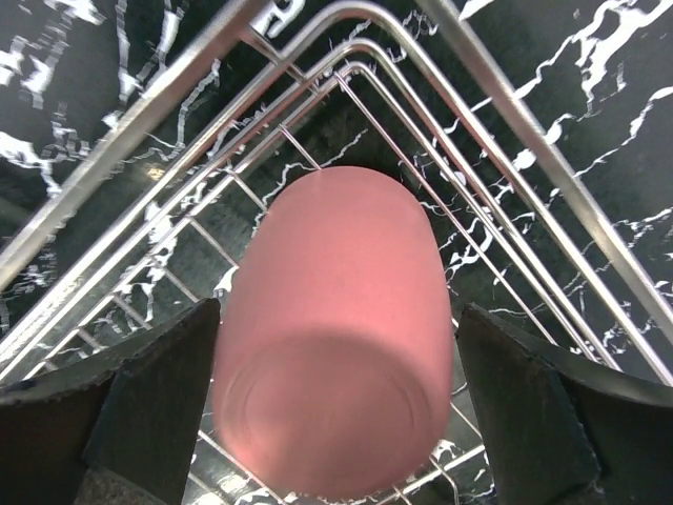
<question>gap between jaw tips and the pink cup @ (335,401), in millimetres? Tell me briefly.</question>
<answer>63 millimetres from the fingertips.</answer>
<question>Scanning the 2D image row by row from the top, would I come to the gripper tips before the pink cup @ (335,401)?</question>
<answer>Yes.</answer>
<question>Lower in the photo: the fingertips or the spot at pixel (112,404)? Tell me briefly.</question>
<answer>The spot at pixel (112,404) is lower in the photo.</answer>
